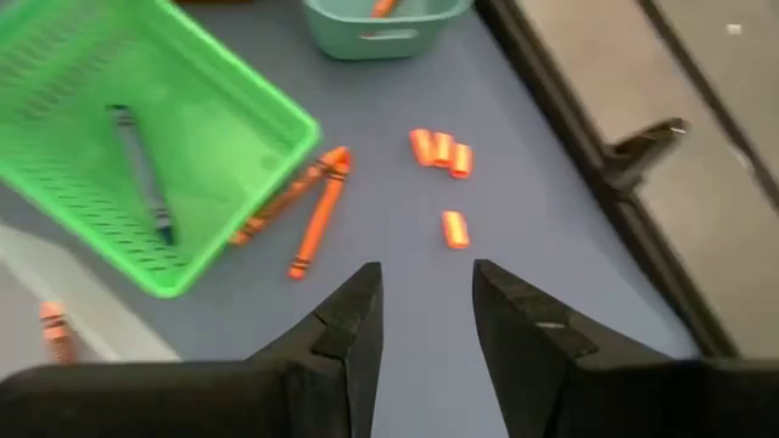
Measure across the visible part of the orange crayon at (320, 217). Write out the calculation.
Physical size: about 7.9 cm
Edge pixels: (295, 277), (344, 162)
Size in pixels = sqrt((344 - 295)^2 + (277 - 162)^2) = 125 px
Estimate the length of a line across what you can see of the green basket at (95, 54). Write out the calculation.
Physical size: about 11.4 cm
Edge pixels: (48, 214), (200, 28)
Size in pixels = sqrt((200 - 48)^2 + (214 - 28)^2) = 240 px
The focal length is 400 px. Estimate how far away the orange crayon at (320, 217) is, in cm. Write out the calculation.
Distance from the camera = focal length * physical size / size in pixels = 400 * 7.9 / 125 = 25.3 cm
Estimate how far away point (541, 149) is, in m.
0.287
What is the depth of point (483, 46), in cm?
29.2
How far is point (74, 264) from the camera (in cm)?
22.5
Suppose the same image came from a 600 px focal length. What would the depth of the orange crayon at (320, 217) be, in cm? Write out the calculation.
Distance from the camera = focal length * physical size / size in pixels = 600 * 7.9 / 125 = 37.9 cm
